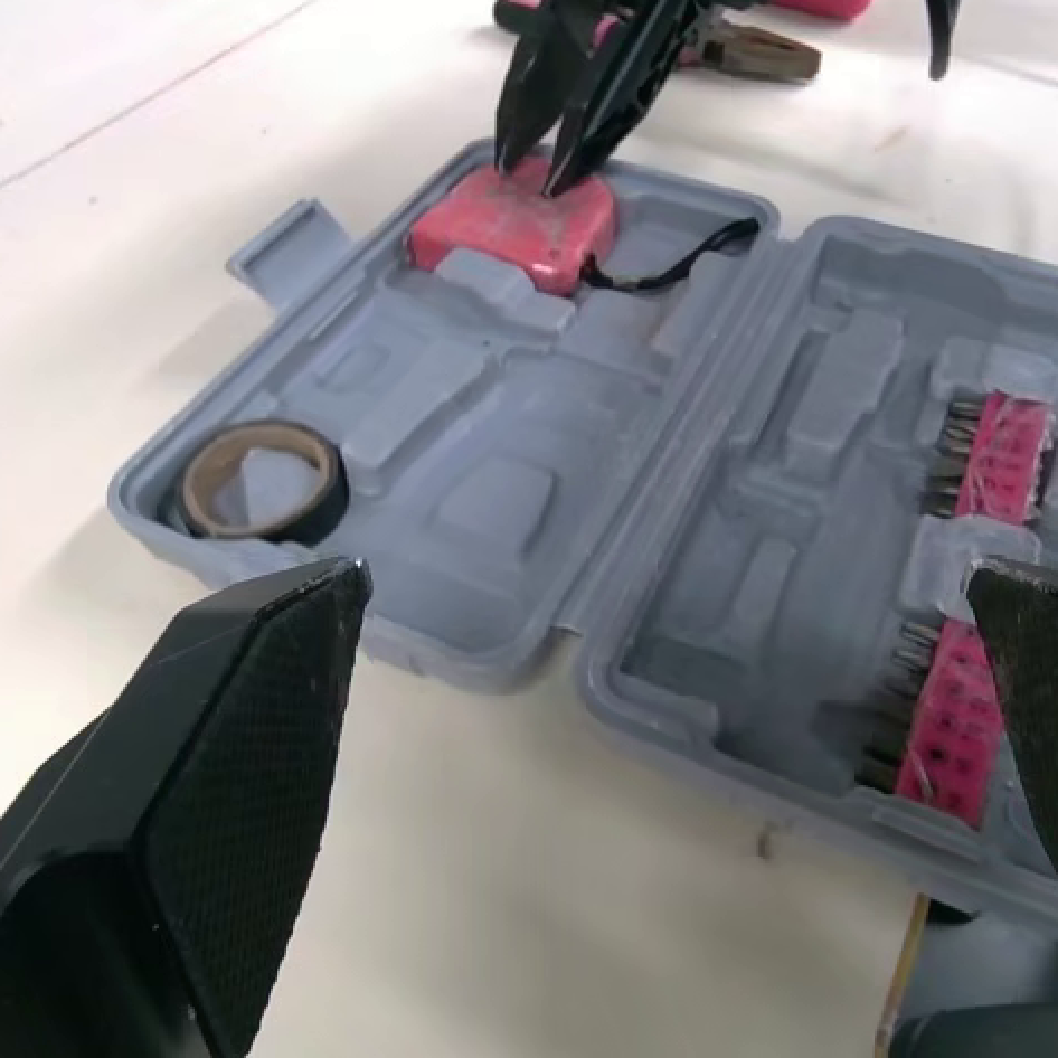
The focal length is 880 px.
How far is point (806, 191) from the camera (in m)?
0.335
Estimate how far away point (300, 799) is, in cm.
8.0
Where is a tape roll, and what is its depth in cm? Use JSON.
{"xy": [213, 466], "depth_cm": 23.7}
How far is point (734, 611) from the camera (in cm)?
20.8
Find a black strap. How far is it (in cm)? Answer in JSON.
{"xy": [745, 229], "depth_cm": 29.3}
